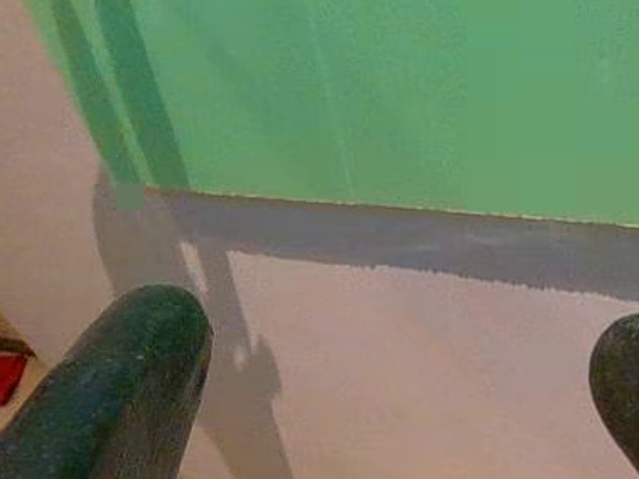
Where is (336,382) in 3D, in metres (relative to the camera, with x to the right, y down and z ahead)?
(0.013, 0.114, 0.539)

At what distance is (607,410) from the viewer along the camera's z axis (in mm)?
96

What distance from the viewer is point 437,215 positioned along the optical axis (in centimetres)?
36.8

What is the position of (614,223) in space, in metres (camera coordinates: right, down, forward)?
(0.138, -0.008, 0.312)

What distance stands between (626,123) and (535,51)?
0.161 feet

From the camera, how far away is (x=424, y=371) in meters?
0.479

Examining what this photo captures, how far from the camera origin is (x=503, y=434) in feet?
1.617

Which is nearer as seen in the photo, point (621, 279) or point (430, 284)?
point (621, 279)

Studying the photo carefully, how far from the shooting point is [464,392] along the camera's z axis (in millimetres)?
476

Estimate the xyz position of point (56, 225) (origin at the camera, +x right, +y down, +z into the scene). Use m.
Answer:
(-0.207, -0.011, 0.547)

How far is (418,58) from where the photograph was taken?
0.987 ft

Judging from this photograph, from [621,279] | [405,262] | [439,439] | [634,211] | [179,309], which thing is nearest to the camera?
[179,309]

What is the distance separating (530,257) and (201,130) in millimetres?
194

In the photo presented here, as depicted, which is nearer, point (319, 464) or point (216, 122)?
point (216, 122)

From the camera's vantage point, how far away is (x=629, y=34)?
10.15 inches

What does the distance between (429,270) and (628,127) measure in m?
0.154

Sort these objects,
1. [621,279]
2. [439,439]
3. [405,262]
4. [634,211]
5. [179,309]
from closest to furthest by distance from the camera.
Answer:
[179,309] → [634,211] → [621,279] → [405,262] → [439,439]

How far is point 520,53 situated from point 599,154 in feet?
0.188

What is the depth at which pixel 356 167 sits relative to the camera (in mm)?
356

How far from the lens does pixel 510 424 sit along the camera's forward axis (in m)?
0.480

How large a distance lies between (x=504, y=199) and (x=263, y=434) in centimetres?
43.2

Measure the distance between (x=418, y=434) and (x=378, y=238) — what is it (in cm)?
22.0

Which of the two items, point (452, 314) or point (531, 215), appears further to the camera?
point (452, 314)
